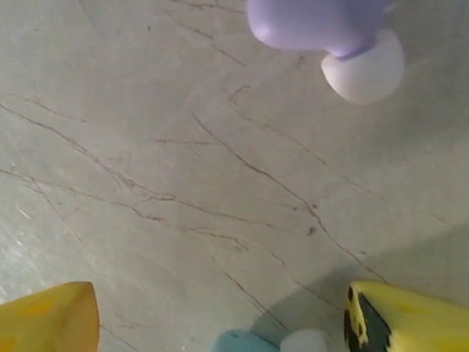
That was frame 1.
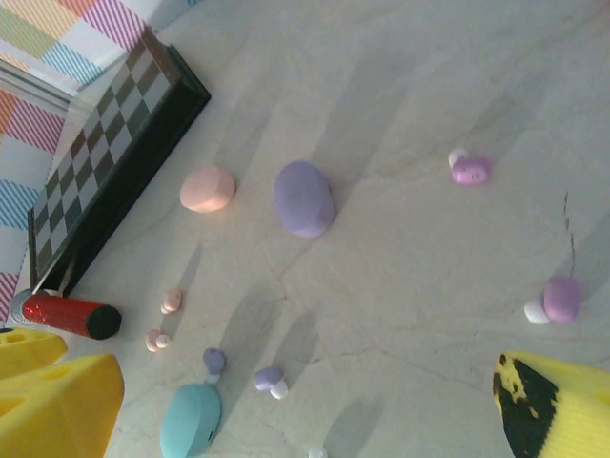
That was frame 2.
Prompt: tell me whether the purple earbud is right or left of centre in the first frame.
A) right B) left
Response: A

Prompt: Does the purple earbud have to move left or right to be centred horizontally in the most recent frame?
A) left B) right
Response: A

